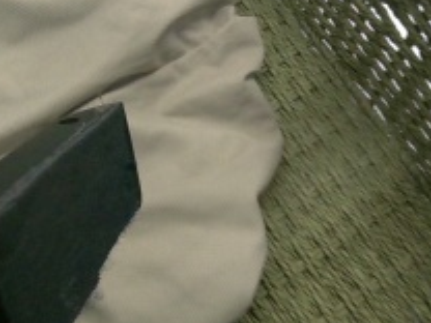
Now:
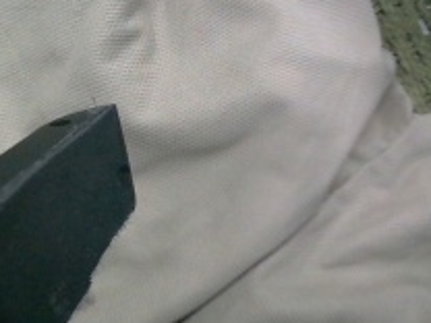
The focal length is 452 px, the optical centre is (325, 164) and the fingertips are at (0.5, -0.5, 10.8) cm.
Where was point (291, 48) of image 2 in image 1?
out of view
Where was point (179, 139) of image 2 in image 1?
[43, 9]
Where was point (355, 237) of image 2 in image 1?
[187, 94]
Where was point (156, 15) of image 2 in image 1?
out of view
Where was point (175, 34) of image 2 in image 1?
out of view
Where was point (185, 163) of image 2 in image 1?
[50, 28]
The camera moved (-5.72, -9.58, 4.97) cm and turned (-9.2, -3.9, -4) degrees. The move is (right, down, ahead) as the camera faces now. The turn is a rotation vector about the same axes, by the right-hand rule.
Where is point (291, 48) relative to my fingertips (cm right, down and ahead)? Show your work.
Match in image 1: out of view, so can't triangulate
Estimated depth ≈ 14.1 cm
Right of the camera = (x - centre x) * depth / focal length = (291 - 325) * 14.1 / 452 = -1.1 cm
Down from the camera = (y - centre y) * depth / focal length = (48 - 164) * 14.1 / 452 = -3.6 cm
Offset = (right, down, depth) - fingertips = (-1.1, -3.6, 14.1) - (0.5, -0.5, 10.8) = (-1.6, -3.1, 3.3) cm
Between the fingers? no
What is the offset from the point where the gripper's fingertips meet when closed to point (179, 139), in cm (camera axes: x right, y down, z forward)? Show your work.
Match in image 1: (43, 9)
Lens distortion: small
Without the rotation = (43, 9) rotated by (9.2, 3.9, 4) degrees = (80, -89)
Parallax in y = -89 - 139 = -228 px
Pixels from centre = -89 - 164 = -253 px
Depth = (focal length * move down - pixels from centre * move ahead) / parallax = (452 * (-9.58) - (-253) * 4.97) / (-228) = (-4330.16 - (-1257.41)) / (-228) = -3072.75 / (-228) = 13.5 cm
Right of the camera = (x - centre x) * depth / focal length = (179 - 325) * 13.5 / 452 = -4.4 cm
Down from the camera = (y - centre y) * depth / focal length = (139 - 164) * 13.5 / 452 = -0.7 cm
Offset = (right, down, depth) - fingertips = (-4.4, -0.7, 13.5) - (0.5, -0.5, 10.8) = (-4.9, -0.2, 2.7) cm
Between the fingers? no
